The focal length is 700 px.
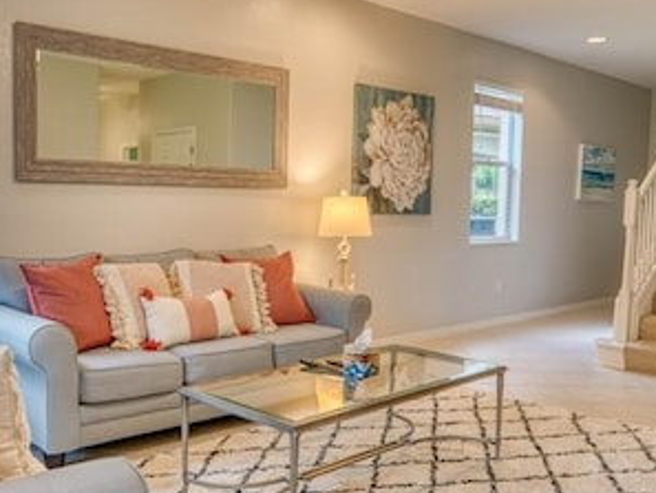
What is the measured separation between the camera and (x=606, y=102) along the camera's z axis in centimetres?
840

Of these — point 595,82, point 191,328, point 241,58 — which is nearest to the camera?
point 191,328

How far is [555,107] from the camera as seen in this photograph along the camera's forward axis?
24.8 feet

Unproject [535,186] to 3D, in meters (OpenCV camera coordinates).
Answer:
(2.04, -0.59, 7.37)

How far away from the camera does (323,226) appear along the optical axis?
16.1ft

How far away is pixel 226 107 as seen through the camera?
4526 millimetres

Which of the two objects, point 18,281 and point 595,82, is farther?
point 595,82

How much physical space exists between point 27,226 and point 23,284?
431 millimetres

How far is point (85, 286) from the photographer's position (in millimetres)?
3358

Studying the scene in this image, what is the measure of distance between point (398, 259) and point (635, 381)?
189cm

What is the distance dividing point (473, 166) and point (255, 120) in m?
2.65

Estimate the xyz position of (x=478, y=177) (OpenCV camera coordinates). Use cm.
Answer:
(137, -64, 682)

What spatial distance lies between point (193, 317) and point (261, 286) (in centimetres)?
62

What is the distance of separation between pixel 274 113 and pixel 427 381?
2448mm

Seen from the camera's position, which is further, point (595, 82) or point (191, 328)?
point (595, 82)

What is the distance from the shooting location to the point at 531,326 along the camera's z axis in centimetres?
712

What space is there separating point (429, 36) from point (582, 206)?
10.4 ft

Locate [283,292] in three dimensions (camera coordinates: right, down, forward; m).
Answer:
(-0.28, 0.28, 4.21)

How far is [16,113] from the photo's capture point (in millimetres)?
3516

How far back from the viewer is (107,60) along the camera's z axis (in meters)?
3.86

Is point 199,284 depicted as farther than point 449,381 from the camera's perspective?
Yes

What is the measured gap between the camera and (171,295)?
3.76 meters

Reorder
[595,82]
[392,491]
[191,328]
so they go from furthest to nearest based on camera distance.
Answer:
[595,82] → [191,328] → [392,491]
